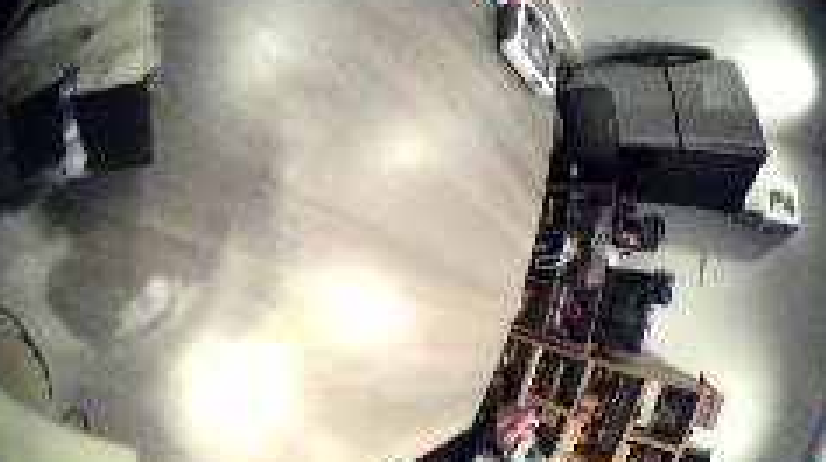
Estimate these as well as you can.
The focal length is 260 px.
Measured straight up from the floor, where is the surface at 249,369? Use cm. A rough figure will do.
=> 0 centimeters
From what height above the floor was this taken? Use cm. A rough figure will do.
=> 22 centimeters
